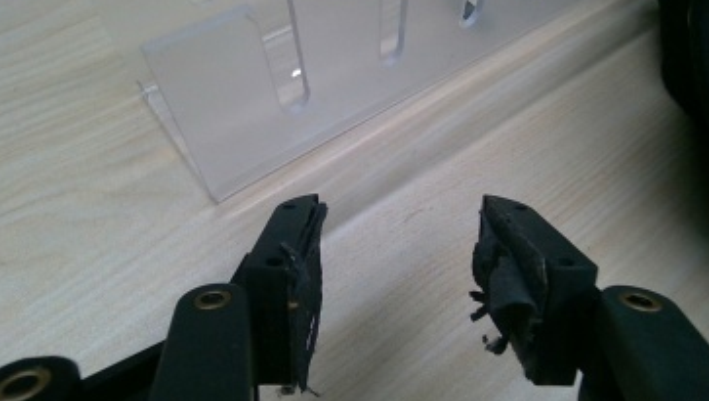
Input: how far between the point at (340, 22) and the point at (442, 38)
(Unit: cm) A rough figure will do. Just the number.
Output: 5
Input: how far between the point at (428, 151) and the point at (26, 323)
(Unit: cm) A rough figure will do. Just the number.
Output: 15
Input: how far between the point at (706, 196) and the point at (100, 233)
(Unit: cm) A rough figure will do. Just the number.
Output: 23
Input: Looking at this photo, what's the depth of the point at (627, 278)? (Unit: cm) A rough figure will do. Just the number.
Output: 15
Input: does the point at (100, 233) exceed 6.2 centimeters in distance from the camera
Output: Yes
